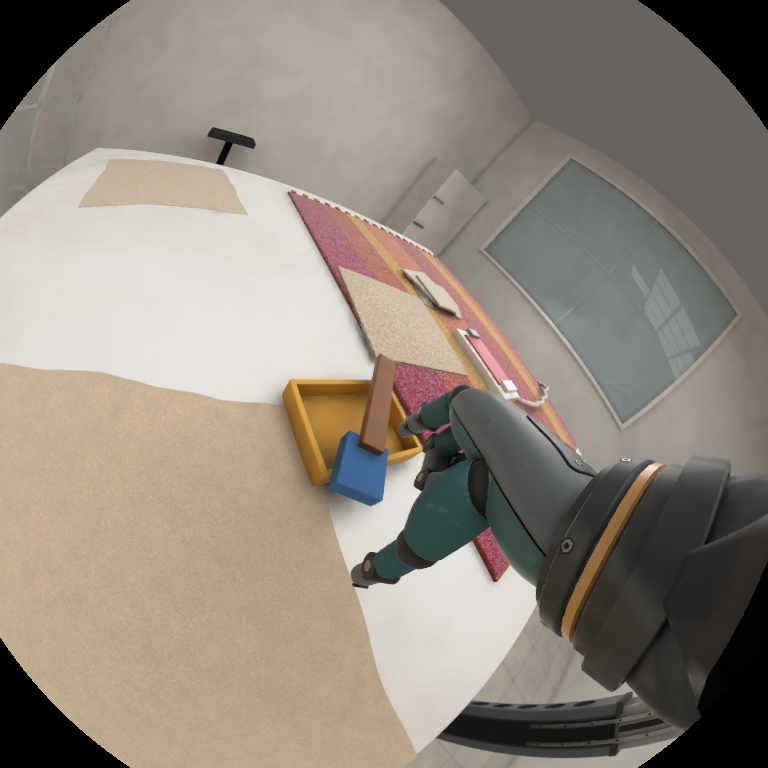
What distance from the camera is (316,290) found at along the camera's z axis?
52.9 cm

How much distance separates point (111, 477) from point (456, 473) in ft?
0.905

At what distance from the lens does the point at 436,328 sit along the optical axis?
29.06 inches

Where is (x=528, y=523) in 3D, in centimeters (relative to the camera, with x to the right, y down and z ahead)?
(4.0, 3.9, 6.3)

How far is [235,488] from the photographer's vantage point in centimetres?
22.7

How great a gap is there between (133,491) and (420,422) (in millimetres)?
253

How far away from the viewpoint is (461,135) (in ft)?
6.760

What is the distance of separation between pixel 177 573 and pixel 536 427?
271 mm

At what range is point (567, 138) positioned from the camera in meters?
1.723

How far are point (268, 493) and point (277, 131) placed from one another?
263.4 cm

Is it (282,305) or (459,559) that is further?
(282,305)

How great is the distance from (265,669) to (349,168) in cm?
303.3

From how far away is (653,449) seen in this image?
1520 millimetres

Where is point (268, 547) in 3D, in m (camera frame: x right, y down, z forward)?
(-0.107, 0.151, 0.210)

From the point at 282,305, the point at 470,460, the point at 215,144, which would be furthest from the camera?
the point at 215,144

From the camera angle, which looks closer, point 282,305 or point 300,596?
point 300,596

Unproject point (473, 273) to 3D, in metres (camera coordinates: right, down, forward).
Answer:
(0.994, -1.227, 2.805)

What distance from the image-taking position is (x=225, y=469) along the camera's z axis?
232 mm

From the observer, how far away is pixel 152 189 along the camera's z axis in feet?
1.297

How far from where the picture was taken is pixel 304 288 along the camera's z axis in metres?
0.508

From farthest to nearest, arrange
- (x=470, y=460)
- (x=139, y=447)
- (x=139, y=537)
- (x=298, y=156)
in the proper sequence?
(x=298, y=156)
(x=139, y=447)
(x=139, y=537)
(x=470, y=460)

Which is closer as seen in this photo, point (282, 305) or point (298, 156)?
point (282, 305)

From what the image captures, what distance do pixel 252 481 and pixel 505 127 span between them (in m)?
3.902
